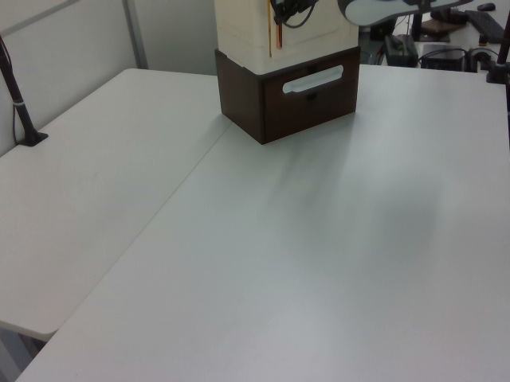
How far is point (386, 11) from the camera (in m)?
0.921
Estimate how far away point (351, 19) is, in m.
0.951
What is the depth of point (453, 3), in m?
0.887
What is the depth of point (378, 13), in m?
0.925
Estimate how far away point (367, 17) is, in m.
0.936
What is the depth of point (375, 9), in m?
0.918
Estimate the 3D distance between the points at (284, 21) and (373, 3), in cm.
34.2
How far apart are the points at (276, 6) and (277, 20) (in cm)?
8.8
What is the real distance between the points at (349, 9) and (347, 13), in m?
0.011
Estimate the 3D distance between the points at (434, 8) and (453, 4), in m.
0.032
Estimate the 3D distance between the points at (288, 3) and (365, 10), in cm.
24.2
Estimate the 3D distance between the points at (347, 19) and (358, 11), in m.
0.036
